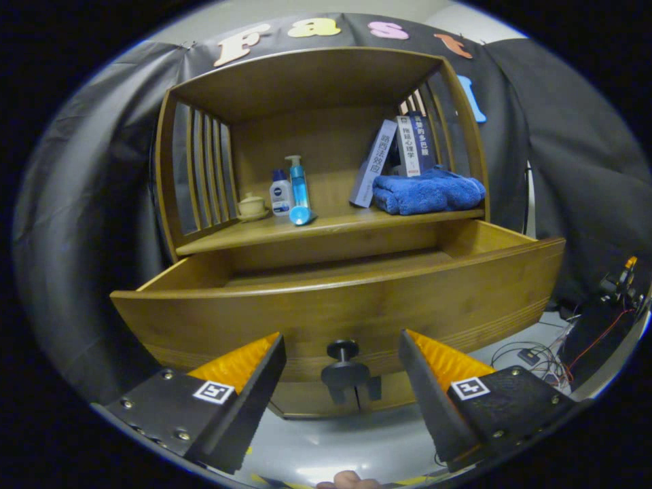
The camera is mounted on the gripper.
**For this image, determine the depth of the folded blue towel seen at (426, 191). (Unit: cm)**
roughly 28.9 centimeters

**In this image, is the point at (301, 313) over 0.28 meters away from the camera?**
nope

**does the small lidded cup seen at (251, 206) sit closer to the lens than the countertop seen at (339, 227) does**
nope

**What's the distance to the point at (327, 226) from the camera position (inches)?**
roughly 11.8 inches

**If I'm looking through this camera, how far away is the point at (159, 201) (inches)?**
roughly 11.0 inches

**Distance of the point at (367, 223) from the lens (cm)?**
roughly 29.9 centimeters

